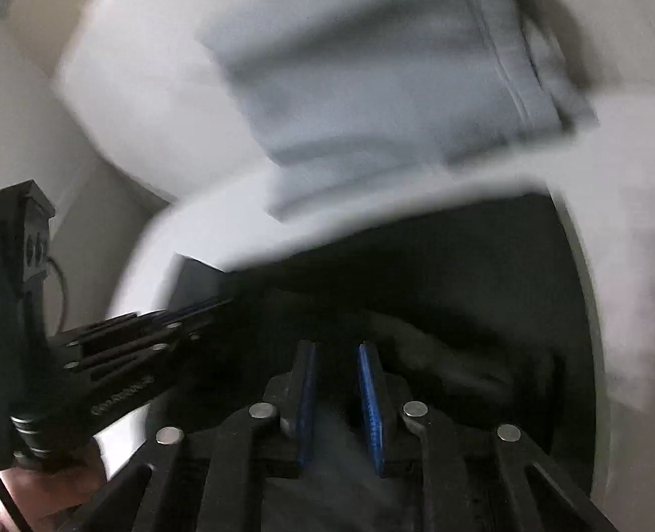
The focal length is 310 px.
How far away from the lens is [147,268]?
0.449 m

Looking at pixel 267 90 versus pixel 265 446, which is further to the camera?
pixel 267 90

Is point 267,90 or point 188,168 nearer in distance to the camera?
point 267,90

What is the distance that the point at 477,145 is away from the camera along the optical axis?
0.657 feet

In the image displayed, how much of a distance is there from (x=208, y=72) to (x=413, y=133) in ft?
0.886

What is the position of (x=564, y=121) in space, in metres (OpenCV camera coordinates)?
(0.194, -0.120, 0.176)

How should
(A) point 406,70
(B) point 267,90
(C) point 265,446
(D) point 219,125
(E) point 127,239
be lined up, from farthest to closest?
(E) point 127,239 > (D) point 219,125 > (B) point 267,90 > (A) point 406,70 > (C) point 265,446

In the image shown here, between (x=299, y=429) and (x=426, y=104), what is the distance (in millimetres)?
228

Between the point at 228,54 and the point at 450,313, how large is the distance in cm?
29.0

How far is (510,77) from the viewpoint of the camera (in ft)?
0.541

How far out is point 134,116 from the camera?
38.8 centimetres

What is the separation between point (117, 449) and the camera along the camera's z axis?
0.248 metres

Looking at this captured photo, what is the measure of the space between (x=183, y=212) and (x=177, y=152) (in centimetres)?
10.5

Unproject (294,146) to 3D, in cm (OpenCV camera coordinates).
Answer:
(-3.2, -11.5, 28.0)

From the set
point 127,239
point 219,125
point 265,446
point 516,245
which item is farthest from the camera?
point 127,239

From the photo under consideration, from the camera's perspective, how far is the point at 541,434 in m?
0.095

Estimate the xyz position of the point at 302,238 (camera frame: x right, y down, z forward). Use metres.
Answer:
(-0.021, -0.024, 0.267)

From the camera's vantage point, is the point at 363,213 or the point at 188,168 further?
the point at 188,168

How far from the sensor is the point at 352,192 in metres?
0.261

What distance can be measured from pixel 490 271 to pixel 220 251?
279mm

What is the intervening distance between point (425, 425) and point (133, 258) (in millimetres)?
613

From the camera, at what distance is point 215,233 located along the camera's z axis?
1.209 feet

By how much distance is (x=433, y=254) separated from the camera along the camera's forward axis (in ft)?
0.578
